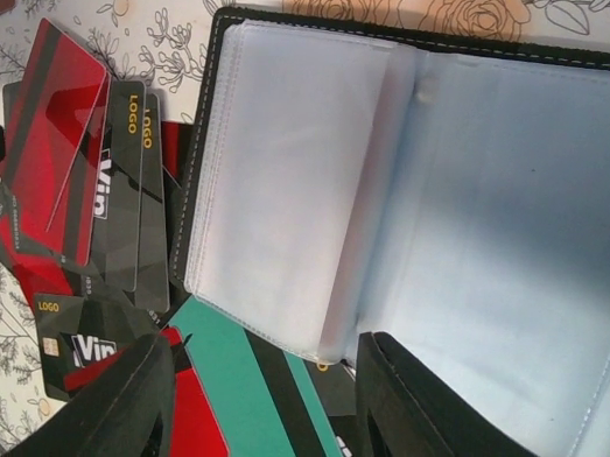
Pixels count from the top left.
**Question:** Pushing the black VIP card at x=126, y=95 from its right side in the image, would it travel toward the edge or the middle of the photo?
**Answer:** the edge

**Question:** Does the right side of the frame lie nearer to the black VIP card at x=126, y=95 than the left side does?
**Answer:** no

